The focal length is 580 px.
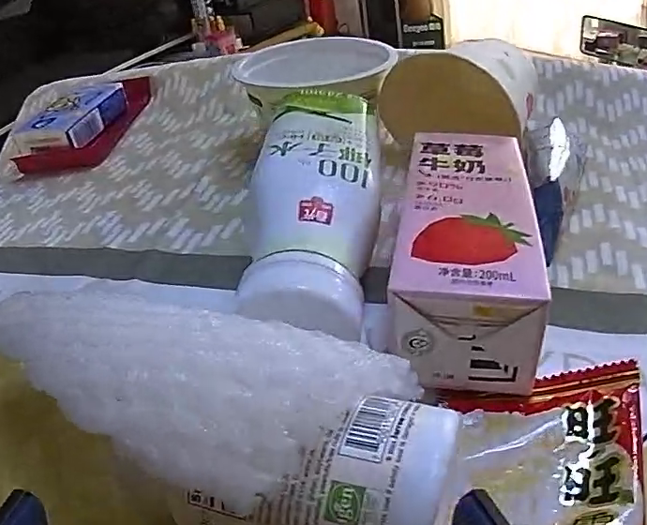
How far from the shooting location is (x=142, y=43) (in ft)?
5.946

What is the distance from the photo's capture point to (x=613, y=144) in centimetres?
32.1

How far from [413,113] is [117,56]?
1727 millimetres

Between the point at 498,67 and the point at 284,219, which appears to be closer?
the point at 284,219

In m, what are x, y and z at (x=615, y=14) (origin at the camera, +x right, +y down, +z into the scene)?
(1.355, -1.168, 2.234)

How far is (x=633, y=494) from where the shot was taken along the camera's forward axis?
13.5 centimetres

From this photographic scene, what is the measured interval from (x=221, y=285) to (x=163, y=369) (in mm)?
122

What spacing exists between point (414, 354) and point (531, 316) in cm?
3.8

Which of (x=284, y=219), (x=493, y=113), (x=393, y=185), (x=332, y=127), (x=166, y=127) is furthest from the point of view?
(x=166, y=127)

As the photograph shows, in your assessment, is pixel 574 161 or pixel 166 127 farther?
pixel 166 127

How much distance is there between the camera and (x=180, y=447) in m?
0.113

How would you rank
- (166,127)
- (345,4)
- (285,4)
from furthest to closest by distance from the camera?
1. (345,4)
2. (285,4)
3. (166,127)

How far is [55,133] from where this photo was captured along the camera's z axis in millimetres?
355

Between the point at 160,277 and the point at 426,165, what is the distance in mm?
125

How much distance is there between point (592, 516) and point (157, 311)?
128mm

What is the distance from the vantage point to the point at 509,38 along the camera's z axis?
254.6 centimetres

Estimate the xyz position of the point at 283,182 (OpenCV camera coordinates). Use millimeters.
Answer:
(-14, -28, 203)

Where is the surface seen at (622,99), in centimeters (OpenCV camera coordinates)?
(20.5, -11.6, 34.6)

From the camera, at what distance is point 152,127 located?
0.400m

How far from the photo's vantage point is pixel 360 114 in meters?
0.249

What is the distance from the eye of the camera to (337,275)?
172mm

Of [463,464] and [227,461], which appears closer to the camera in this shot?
[227,461]

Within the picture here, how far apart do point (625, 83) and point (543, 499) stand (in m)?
0.323
